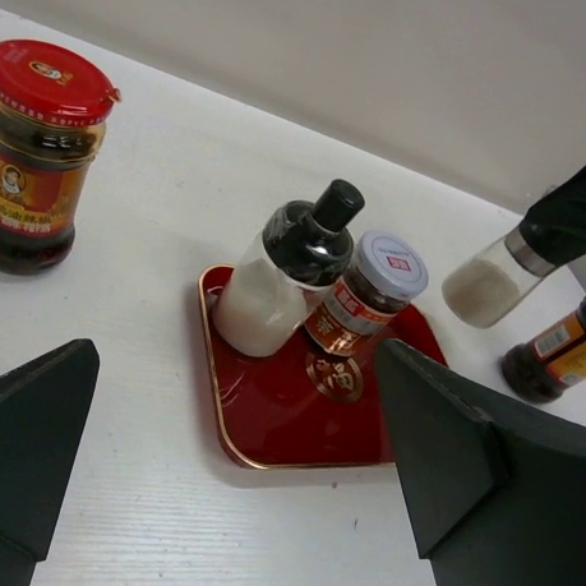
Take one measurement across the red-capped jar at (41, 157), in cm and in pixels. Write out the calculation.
Real size ≈ 13.9 cm
Edges: (27, 273), (55, 46)
Size in the image = sqrt((55 - 27)^2 + (273 - 46)^2) = 229 px
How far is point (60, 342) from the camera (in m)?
0.32
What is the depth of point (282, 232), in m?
0.31
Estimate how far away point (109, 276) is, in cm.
36.7
